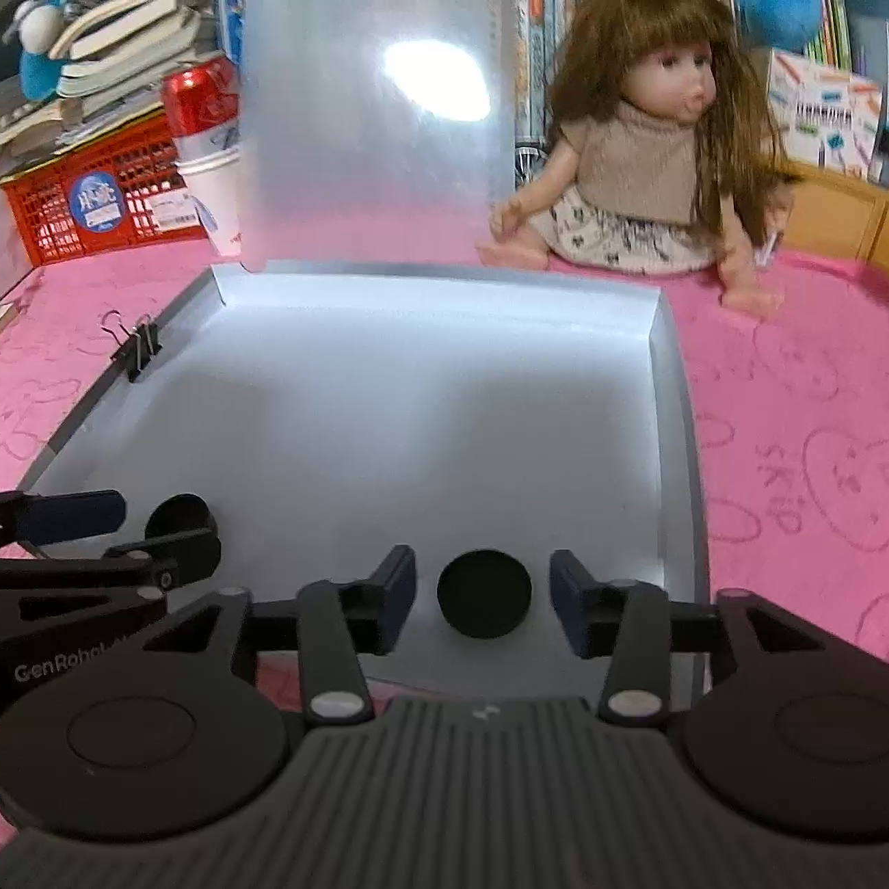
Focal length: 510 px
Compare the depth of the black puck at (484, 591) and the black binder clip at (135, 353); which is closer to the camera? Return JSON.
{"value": "black puck"}

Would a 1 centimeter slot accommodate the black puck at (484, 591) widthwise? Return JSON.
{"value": false}

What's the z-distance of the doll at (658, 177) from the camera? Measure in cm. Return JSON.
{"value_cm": 31.2}

